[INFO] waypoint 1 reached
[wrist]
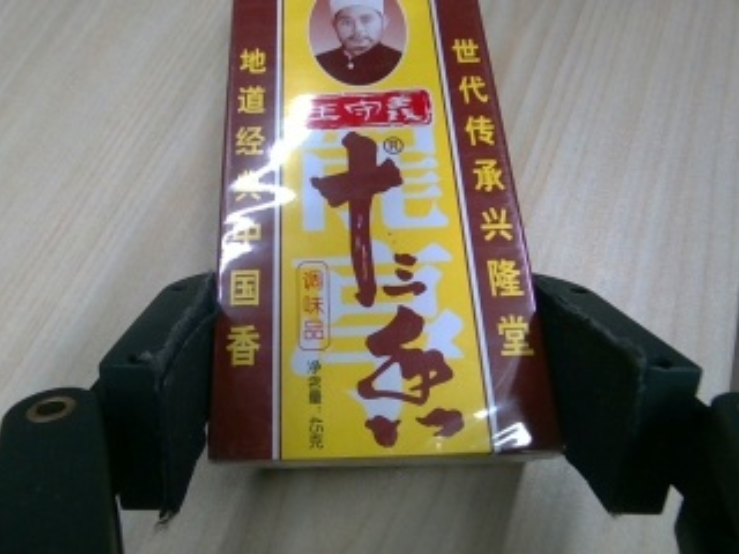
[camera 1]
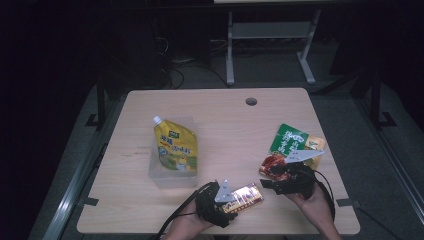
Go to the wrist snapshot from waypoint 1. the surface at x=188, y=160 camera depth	128 millimetres
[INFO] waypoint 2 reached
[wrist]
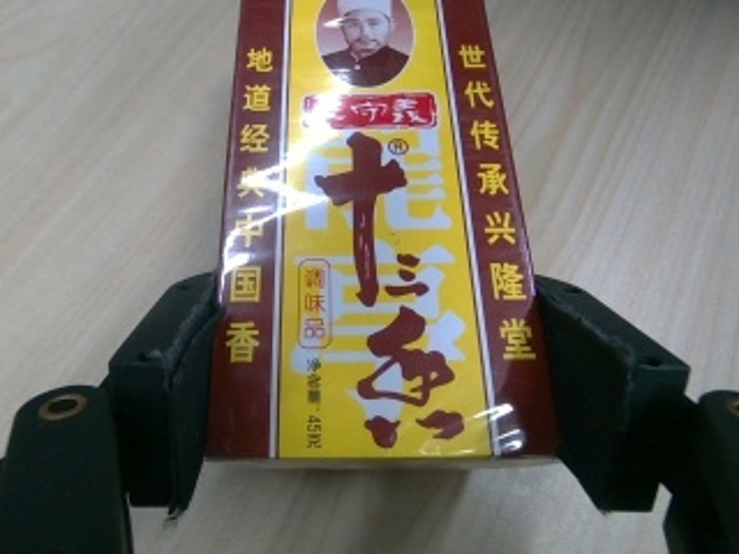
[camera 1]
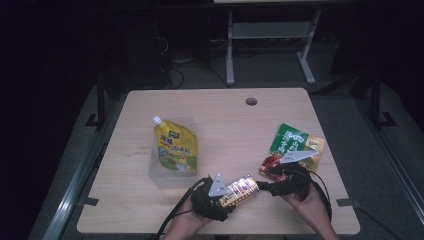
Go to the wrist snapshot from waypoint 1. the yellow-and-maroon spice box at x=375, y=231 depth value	85 millimetres
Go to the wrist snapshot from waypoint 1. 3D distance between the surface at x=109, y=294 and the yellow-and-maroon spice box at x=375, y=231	70 millimetres
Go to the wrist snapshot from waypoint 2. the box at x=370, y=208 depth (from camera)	87 millimetres
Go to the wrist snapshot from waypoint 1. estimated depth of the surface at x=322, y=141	92 millimetres
